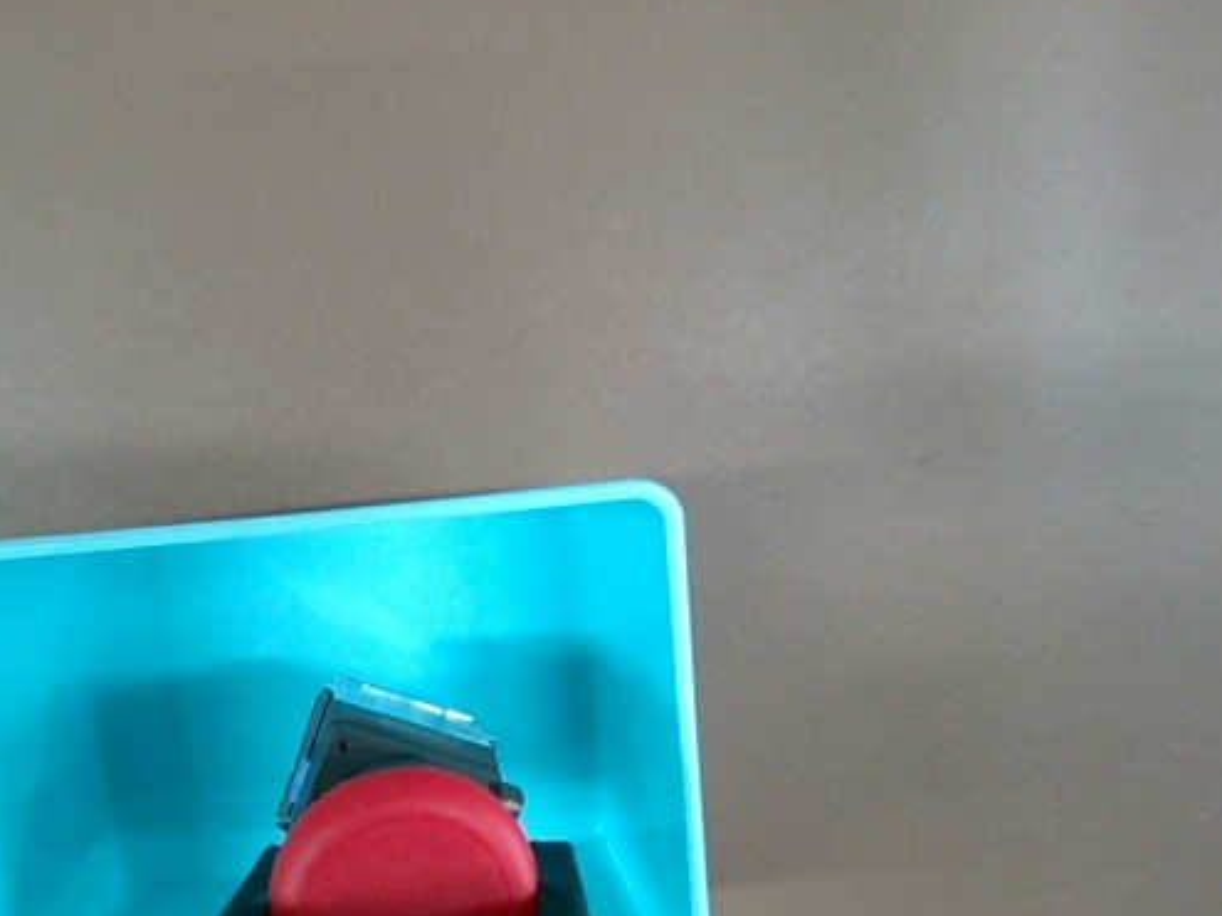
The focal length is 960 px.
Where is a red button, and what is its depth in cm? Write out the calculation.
Position in the image: (406, 877)
Endpoints: (270, 903), (534, 903)
Size in the image = 534 − 270 = 264 px
Actual size ≈ 3.7 cm
Depth = focal length × actual size ÷ size in the image = 960 × 3.7 ÷ 264 = 13.5 cm
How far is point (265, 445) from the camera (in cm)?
23.1
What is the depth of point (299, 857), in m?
0.131
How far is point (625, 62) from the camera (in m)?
0.225
